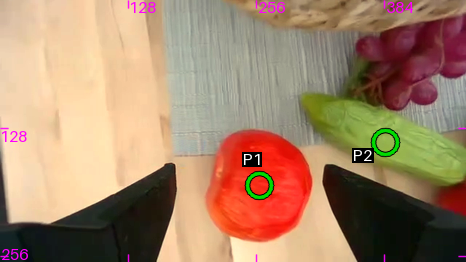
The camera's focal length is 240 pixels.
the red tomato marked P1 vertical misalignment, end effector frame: 2 cm down
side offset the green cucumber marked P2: 10 cm to the right
